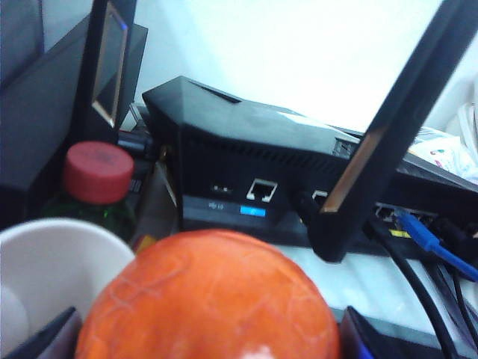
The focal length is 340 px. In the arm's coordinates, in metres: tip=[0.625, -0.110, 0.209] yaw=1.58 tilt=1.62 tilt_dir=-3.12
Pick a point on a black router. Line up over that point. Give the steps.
Black router: pixel (254, 164)
Going straight down, the gripper lands at: (211, 310)
Gap right in the picture ~ 0.013 m
Gap up in the picture ~ 0.099 m
Picture right, in the arm's axes = (cos(yaw), sin(yaw)) = (cos(1.58), sin(1.58)) = (-0.009, 1.000)
Picture up, in the arm's axes = (-sin(yaw), cos(yaw)) = (-1.000, -0.009)
Move = gap right * picture right + gap up * picture up = 0.013 * (-0.009, 1.000) + 0.099 * (-1.000, -0.009) = (-0.099, 0.012) m
Target = tip + move = (0.625, -0.110) + (-0.099, 0.012) = (0.526, -0.098) m
Length of the move = sqrt((-0.099)**2 + 0.012**2) = 0.100 m
Lined up to begin with (within 0.02 m)? 0.100 >= 0.02, so no
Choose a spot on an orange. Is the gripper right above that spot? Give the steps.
Orange: pixel (209, 299)
Going straight down, the gripper lands at: (211, 310)
Gap right in the picture ~ -0.003 m
Gap up in the picture ~ -0.011 m, ignoring height (the point only appears above the landing spot because of the viewpoint)
Picture right, in the arm's axes = (cos(yaw), sin(yaw)) = (cos(1.58), sin(1.58)) = (-0.009, 1.000)
Picture up, in the arm's axes = (-sin(yaw), cos(yaw)) = (-1.000, -0.009)
Move = gap right * picture right + gap up * picture up = -0.003 * (-0.009, 1.000) + (-0.011) * (-1.000, -0.009) = (0.011, -0.003) m
Target = tip + move = (0.625, -0.110) + (0.011, -0.003) = (0.636, -0.113) m
Length of the move = sqrt(0.011**2 + (-0.003)**2) = 0.011 m
Lined up (within 0.02 m)? 0.011 < 0.02, so yes
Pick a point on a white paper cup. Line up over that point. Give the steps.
White paper cup: pixel (45, 262)
Going straight down, the gripper lands at: (211, 310)
Gap right in the picture ~ -0.060 m
Gap up in the picture ~ 0.026 m
Picture right, in the arm's axes = (cos(yaw), sin(yaw)) = (cos(1.58), sin(1.58)) = (-0.009, 1.000)
Picture up, in the arm's axes = (-sin(yaw), cos(yaw)) = (-1.000, -0.009)
Move = gap right * picture right + gap up * picture up = -0.060 * (-0.009, 1.000) + 0.026 * (-1.000, -0.009) = (-0.025, -0.060) m
Target = tip + move = (0.625, -0.110) + (-0.025, -0.060) = (0.600, -0.170) m
Length of the move = sqrt((-0.025)**2 + (-0.060)**2) = 0.065 m
Lined up to begin with (within 0.02 m)? 0.065 >= 0.02, so no
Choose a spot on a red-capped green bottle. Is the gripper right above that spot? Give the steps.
Red-capped green bottle: pixel (97, 176)
Going straight down, the gripper lands at: (211, 310)
Gap right in the picture ~ -0.055 m
Gap up in the picture ~ 0.062 m
Picture right, in the arm's axes = (cos(yaw), sin(yaw)) = (cos(1.58), sin(1.58)) = (-0.009, 1.000)
Picture up, in the arm's axes = (-sin(yaw), cos(yaw)) = (-1.000, -0.009)
Move = gap right * picture right + gap up * picture up = -0.055 * (-0.009, 1.000) + 0.062 * (-1.000, -0.009) = (-0.062, -0.056) m
Target = tip + move = (0.625, -0.110) + (-0.062, -0.056) = (0.563, -0.166) m
Length of the move = sqrt((-0.062)**2 + (-0.056)**2) = 0.084 m
Lined up (within 0.02 m)? 0.084 >= 0.02, so no
